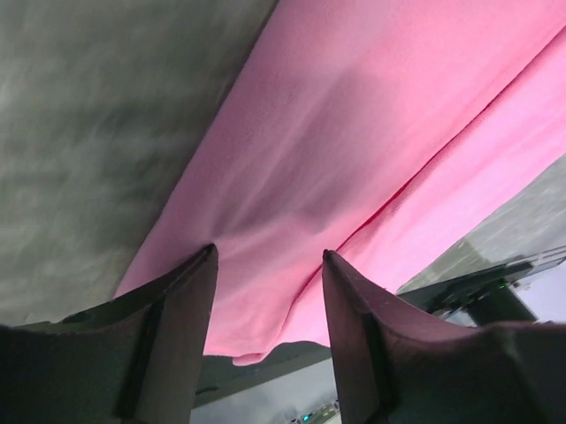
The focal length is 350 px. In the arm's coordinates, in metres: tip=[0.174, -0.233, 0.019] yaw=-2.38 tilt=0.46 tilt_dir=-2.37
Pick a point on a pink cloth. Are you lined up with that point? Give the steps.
Pink cloth: at (378, 124)
Where the gripper would land: (262, 245)
Error right in the image ≈ 0.048 m
Error up in the image ≈ 0.049 m
Image right, in the arm's axes = (cos(yaw), sin(yaw)) = (cos(-2.38), sin(-2.38)) = (-0.724, -0.690)
Image up, in the arm's axes = (-sin(yaw), cos(yaw)) = (0.690, -0.724)
Move = error right × image right + error up × image up = 0.048 × (-0.724, -0.690) + 0.049 × (0.690, -0.724) = (-0.001, -0.069) m
Target = tip + move = (0.174, -0.233) + (-0.001, -0.069) = (0.173, -0.302) m
Distance to move = √((-0.001)² + (-0.069)²) = 0.069 m
Lined up (within 0.02 m)? 0.069 ≥ 0.02, so no
